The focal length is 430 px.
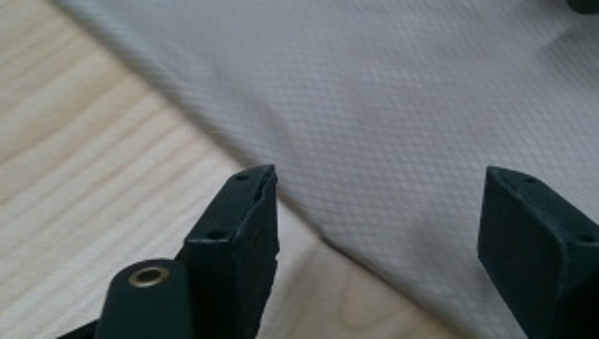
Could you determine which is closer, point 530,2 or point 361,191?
point 361,191

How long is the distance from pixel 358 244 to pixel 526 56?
0.089 m

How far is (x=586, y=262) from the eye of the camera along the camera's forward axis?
6.3 centimetres

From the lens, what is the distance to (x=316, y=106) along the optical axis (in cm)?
14.1

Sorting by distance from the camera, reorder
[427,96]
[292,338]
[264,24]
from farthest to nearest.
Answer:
[264,24]
[427,96]
[292,338]

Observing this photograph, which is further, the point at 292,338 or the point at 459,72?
the point at 459,72

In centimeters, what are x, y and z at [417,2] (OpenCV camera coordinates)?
(4.4, -6.2, 15.8)

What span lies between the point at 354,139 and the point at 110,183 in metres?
0.076

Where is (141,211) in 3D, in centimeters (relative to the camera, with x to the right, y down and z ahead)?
(-4.6, 1.2, 13.2)

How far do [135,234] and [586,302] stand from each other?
113 millimetres

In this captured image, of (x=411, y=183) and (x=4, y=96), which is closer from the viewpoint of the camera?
(x=411, y=183)

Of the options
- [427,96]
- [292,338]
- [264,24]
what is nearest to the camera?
[292,338]

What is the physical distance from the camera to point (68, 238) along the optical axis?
13.1 cm

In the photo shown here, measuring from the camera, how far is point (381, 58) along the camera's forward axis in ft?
0.484

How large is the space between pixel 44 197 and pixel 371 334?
0.347ft

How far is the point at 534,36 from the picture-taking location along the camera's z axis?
0.478 ft

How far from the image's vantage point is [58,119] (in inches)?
5.92

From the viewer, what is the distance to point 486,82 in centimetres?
13.9

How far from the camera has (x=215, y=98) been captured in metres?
0.147

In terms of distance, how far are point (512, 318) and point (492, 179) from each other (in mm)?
44

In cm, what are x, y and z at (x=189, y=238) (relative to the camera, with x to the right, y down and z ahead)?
(-1.8, 1.1, 7.2)

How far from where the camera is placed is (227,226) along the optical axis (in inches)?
2.94

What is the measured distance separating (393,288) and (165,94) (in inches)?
3.86
